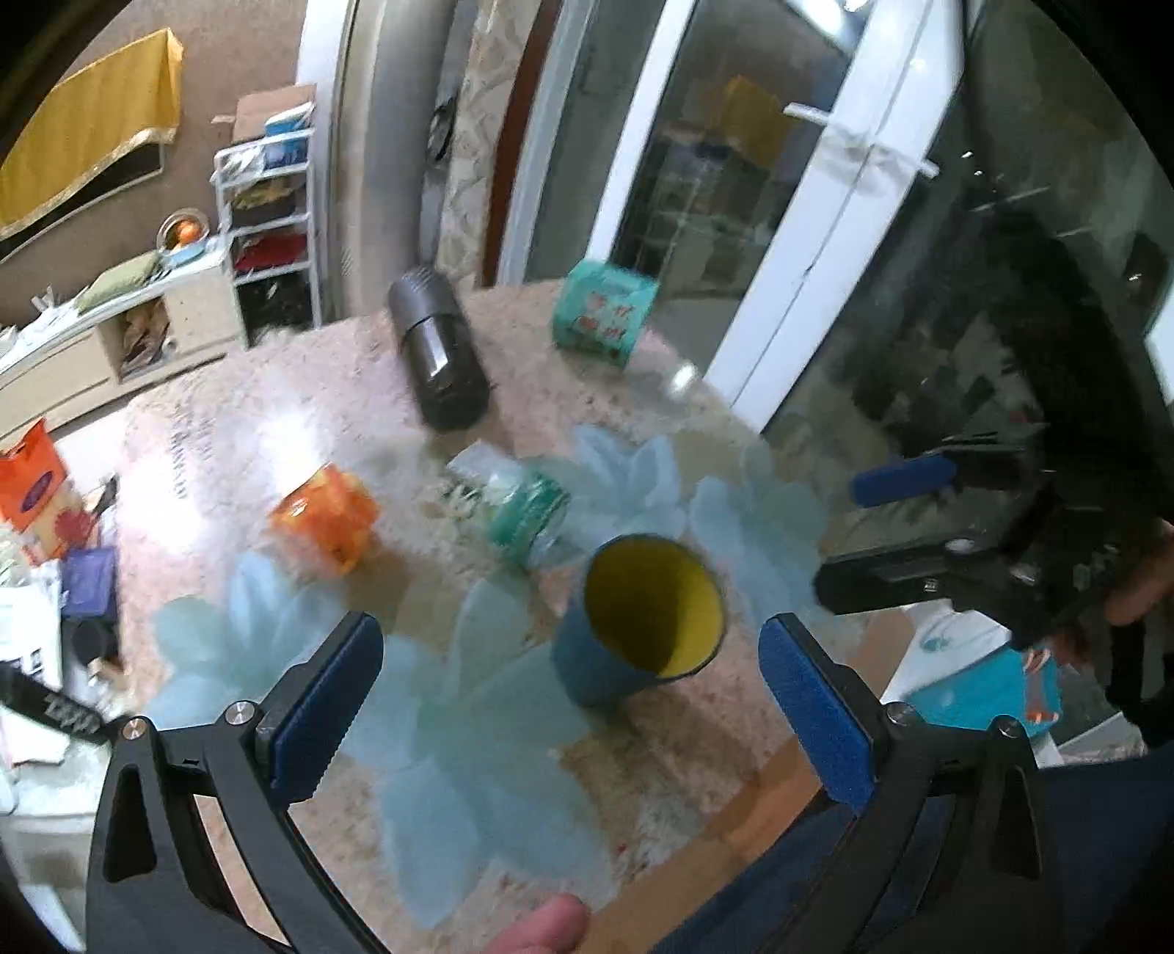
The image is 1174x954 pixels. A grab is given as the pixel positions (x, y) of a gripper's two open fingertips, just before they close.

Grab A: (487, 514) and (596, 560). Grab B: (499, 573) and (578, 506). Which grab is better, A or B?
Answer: B

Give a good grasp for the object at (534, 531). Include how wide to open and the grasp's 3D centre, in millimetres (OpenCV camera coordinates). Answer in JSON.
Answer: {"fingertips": [[497, 576], [574, 496]], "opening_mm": 88, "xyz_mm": [-27, 31, 308]}

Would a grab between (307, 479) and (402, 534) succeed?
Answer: Yes

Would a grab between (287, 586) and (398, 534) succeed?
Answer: No

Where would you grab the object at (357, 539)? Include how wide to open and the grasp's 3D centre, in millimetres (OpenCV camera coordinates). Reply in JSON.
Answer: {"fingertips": [[296, 579], [367, 480]], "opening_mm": 89, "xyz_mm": [-164, 26, 269]}

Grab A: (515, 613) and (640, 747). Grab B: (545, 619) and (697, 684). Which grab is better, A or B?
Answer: B

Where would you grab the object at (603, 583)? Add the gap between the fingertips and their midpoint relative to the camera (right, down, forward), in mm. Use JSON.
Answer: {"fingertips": [[577, 564], [698, 681]], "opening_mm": 90, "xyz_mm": [31, 70, 226]}

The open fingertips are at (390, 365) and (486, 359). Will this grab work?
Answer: Yes

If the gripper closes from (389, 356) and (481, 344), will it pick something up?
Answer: Yes

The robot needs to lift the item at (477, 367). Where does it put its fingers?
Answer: [[387, 348], [476, 335]]

